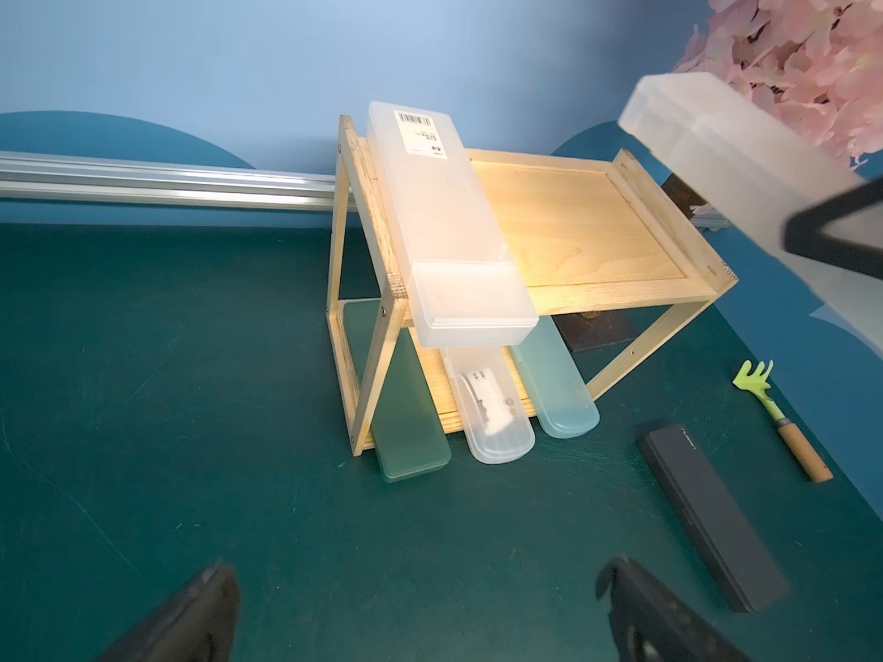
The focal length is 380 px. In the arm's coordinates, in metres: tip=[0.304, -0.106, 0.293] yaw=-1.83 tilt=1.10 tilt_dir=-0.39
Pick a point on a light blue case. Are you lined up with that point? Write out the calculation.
Light blue case: at (568, 415)
Going straight down, the gripper lands at: (342, 606)
Offset right in the picture ≈ 0.226 m
Offset up in the picture ≈ 0.167 m
Picture right, in the arm's axes = (cos(yaw), sin(yaw)) = (cos(-1.83), sin(-1.83)) = (-0.256, -0.967)
Picture up, in the arm's axes = (-sin(yaw), cos(yaw)) = (0.967, -0.256)
Move = offset right * picture right + offset up * picture up = 0.226 * (-0.256, -0.967) + 0.167 * (0.967, -0.256) = (0.104, -0.261) m
Goal = tip + move = (0.304, -0.106) + (0.104, -0.261) = (0.408, -0.367) m
Length of the move = sqrt(0.104^2 + (-0.261)^2) = 0.281 m
Lined up (within 0.02 m)? 0.281 >= 0.02, so no
